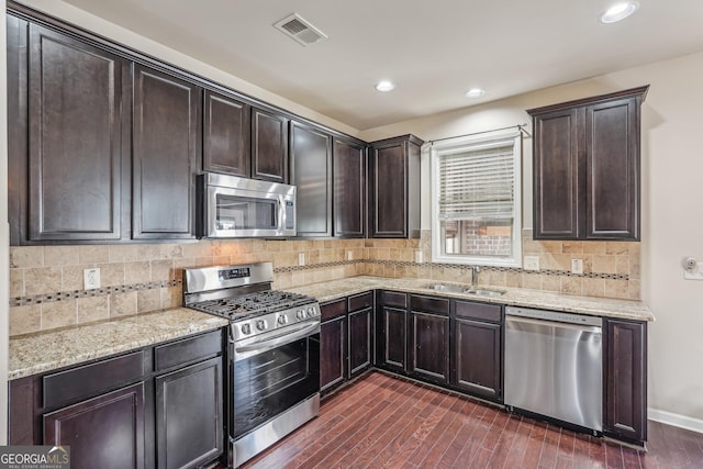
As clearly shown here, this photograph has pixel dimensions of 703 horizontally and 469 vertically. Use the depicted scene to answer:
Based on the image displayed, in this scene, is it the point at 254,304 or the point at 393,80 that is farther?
the point at 393,80

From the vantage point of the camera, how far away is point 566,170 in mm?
2809

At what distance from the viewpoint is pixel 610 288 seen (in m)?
2.89

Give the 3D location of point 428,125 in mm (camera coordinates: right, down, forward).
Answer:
(910, -1278, 3969)

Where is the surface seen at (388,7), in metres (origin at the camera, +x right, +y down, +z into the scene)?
(0.22, -1.36, 2.03)

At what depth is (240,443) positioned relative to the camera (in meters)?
2.19

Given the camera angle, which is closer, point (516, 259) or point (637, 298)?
point (637, 298)

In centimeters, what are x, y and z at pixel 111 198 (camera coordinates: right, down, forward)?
(-137, -21, 193)

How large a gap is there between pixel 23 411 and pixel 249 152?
1967 millimetres

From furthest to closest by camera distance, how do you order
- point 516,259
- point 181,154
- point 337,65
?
1. point 516,259
2. point 337,65
3. point 181,154

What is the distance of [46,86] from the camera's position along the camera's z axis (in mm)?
1690

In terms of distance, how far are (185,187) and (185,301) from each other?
0.87 meters

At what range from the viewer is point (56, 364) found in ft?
4.98

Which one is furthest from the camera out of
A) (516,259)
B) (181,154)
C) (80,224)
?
(516,259)

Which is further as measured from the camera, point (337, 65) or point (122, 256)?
point (337, 65)

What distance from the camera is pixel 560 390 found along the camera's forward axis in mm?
2594

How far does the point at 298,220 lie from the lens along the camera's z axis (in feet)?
10.3

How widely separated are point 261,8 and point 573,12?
190 centimetres

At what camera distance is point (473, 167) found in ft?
12.2

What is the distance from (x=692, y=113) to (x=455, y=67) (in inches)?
72.3

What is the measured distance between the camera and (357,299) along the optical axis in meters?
3.36

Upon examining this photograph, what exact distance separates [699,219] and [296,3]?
328cm

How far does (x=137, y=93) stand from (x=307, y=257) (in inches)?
86.3
